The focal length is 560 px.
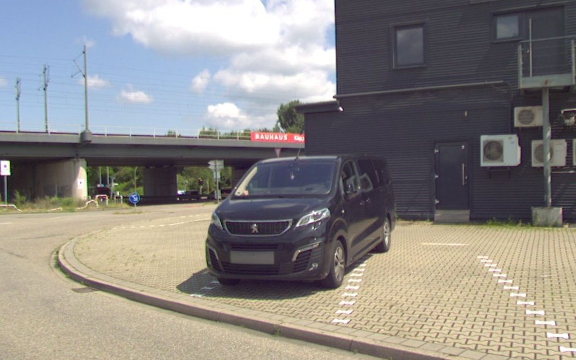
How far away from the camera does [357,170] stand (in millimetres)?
9172

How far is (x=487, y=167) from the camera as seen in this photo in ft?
52.5

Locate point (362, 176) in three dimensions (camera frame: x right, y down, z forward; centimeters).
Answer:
(123, -5, 925)

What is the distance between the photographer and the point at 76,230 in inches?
817

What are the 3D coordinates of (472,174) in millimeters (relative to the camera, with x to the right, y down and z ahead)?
(5385, -155, 16171)

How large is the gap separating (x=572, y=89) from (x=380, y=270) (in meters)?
9.66

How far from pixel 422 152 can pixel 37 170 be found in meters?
56.3

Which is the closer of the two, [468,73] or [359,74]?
[468,73]

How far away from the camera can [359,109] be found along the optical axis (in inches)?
690

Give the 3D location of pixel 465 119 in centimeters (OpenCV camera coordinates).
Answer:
(518, -171, 1623)

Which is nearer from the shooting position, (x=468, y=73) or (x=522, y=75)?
(x=522, y=75)

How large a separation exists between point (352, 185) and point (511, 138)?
28.2 ft

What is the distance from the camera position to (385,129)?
677 inches

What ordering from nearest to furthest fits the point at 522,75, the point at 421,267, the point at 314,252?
the point at 314,252 < the point at 421,267 < the point at 522,75

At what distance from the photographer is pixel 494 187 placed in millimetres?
15911

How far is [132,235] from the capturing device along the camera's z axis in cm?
1623

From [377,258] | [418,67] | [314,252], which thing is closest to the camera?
[314,252]

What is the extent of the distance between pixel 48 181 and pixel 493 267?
5937 centimetres

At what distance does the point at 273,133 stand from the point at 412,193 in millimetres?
50719

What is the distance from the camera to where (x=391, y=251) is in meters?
10.8

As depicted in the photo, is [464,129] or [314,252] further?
[464,129]

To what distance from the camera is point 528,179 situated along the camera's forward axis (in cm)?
1552

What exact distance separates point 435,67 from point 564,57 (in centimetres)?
352
